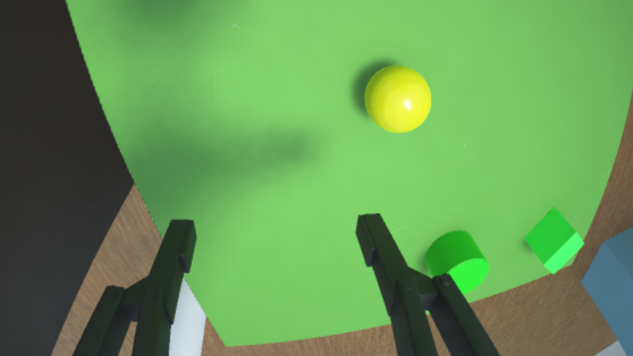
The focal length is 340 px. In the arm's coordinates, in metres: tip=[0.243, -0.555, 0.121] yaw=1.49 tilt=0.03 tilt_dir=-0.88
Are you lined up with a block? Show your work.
Block: pixel (554, 240)
Going straight down, the gripper lands at: (273, 126)
Offset right in the image ≈ 0.294 m
Offset up in the image ≈ -0.108 m
Image right, in the arm's axes = (cos(yaw), sin(yaw)) = (cos(1.49), sin(1.49)) = (0.081, 0.997)
Image up, in the arm's axes = (-sin(yaw), cos(yaw)) = (-0.997, 0.081)
Move = offset right · image right + offset up · image up = 0.294 · (0.081, 0.997) + (-0.108) · (-0.997, 0.081) = (0.131, 0.284) m
Target = tip + move = (0.243, -0.555) + (0.131, 0.284) = (0.374, -0.271) m
Length of the move = √(0.131² + 0.284²) = 0.313 m
Lined up (within 0.02 m)? 0.313 ≥ 0.02, so no
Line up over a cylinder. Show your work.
Cylinder: pixel (457, 260)
Going straight down, the gripper lands at: (273, 126)
Offset right in the image ≈ 0.161 m
Offset up in the image ≈ -0.109 m
Image right, in the arm's axes = (cos(yaw), sin(yaw)) = (cos(1.49), sin(1.49)) = (0.081, 0.997)
Image up, in the arm's axes = (-sin(yaw), cos(yaw)) = (-0.997, 0.081)
Move = offset right · image right + offset up · image up = 0.161 · (0.081, 0.997) + (-0.109) · (-0.997, 0.081) = (0.122, 0.152) m
Target = tip + move = (0.243, -0.555) + (0.122, 0.152) = (0.365, -0.403) m
Length of the move = √(0.122² + 0.152²) = 0.195 m
Lined up before moving (within 0.02 m)? 0.195 ≥ 0.02, so no
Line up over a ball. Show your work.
Ball: pixel (397, 99)
Going straight down, the gripper lands at: (273, 126)
Offset right in the image ≈ 0.069 m
Offset up in the image ≈ 0.035 m
Image right, in the arm's axes = (cos(yaw), sin(yaw)) = (cos(1.49), sin(1.49)) = (0.081, 0.997)
Image up, in the arm's axes = (-sin(yaw), cos(yaw)) = (-0.997, 0.081)
Move = offset right · image right + offset up · image up = 0.069 · (0.081, 0.997) + 0.035 · (-0.997, 0.081) = (-0.029, 0.072) m
Target = tip + move = (0.243, -0.555) + (-0.029, 0.072) = (0.214, -0.483) m
Length of the move = √((-0.029)² + 0.072²) = 0.078 m
Lined up before moving (within 0.02 m)? 0.078 ≥ 0.02, so no
